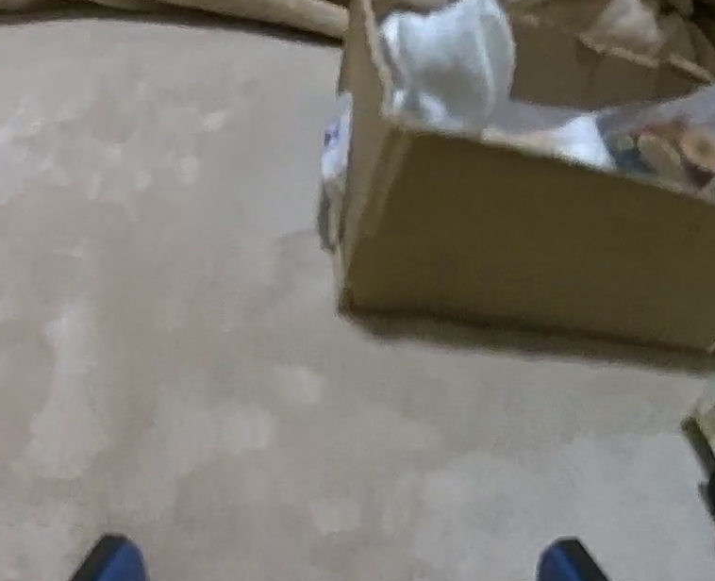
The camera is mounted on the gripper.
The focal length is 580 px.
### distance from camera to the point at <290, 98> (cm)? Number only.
26.8

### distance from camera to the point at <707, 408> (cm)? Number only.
15.7

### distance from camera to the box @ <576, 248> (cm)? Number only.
15.3

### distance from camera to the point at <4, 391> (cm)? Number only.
13.5

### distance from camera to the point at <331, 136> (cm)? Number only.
19.4

